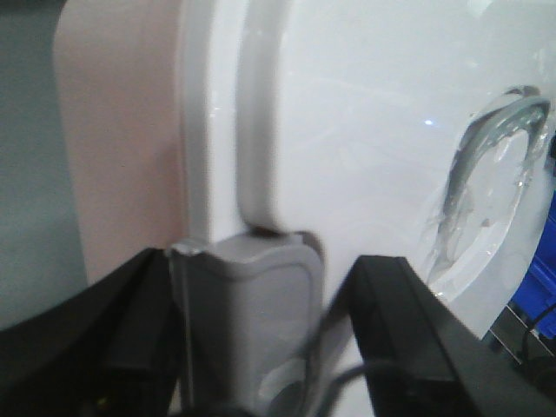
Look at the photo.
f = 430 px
- Find the distance between the spot at (475, 74) and the glossy white lid at (365, 130). Measure in centimeters.
= 6.3
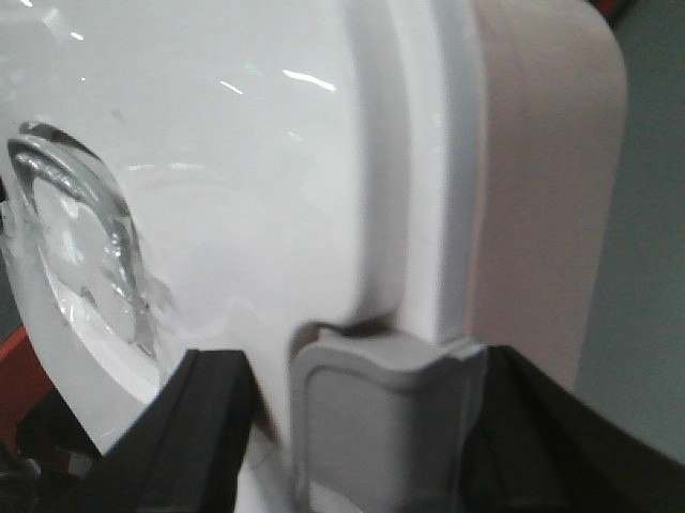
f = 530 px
- Find the distance between the bin at (546, 182) and the spot at (337, 438). Measure in centimeters.
= 6.0
